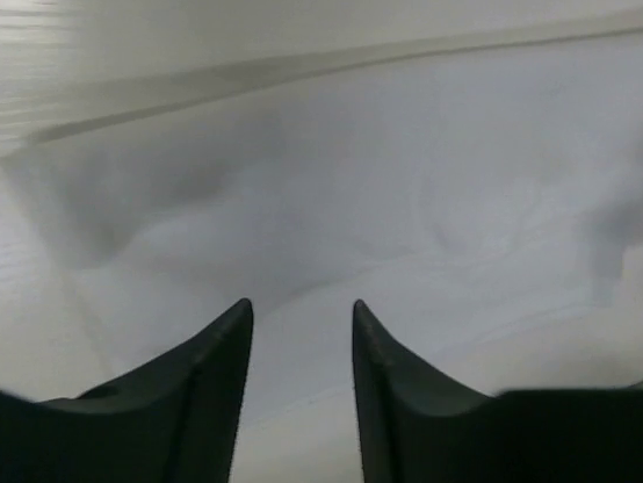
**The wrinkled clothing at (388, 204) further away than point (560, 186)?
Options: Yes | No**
No

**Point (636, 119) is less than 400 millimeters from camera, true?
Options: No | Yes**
Yes

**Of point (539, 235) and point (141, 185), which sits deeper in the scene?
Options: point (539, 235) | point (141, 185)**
point (539, 235)

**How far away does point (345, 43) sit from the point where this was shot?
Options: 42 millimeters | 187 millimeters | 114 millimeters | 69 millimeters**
187 millimeters

